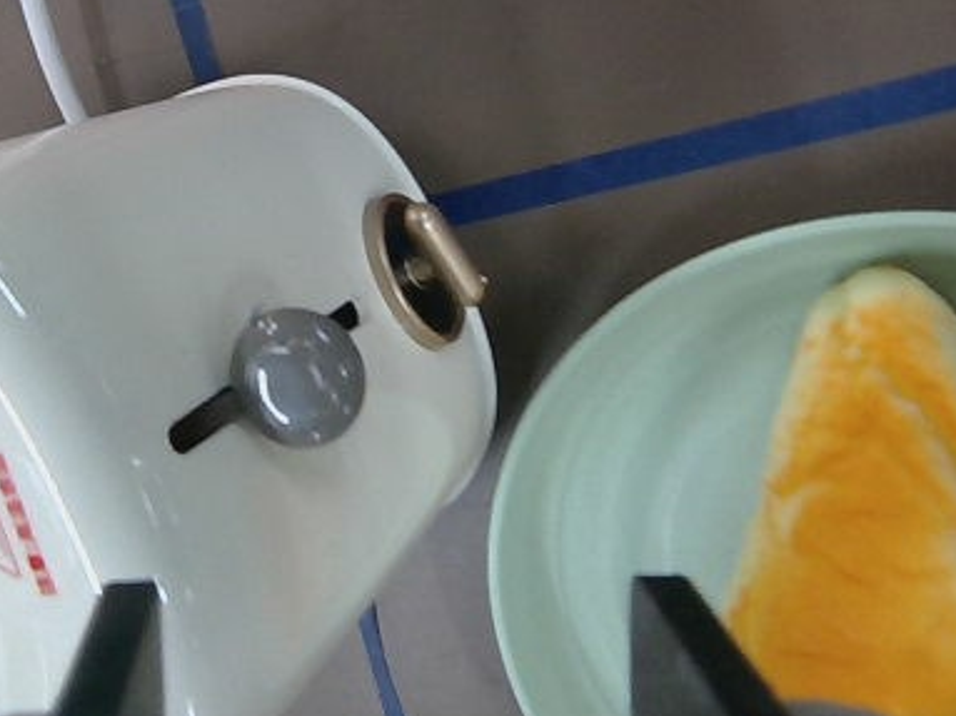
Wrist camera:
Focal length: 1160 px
Input: pointing at the small grey knob seen at (298,362): required horizontal and vertical move
Measure in cm. A rough figure will do.
Output: Left by 1 centimeter; up by 3 centimeters
Input: What is the projected distance from the fingertips to the small grey knob seen at (298,362) along the approach direction, in cm? A rough figure will do.
Output: 4 centimeters
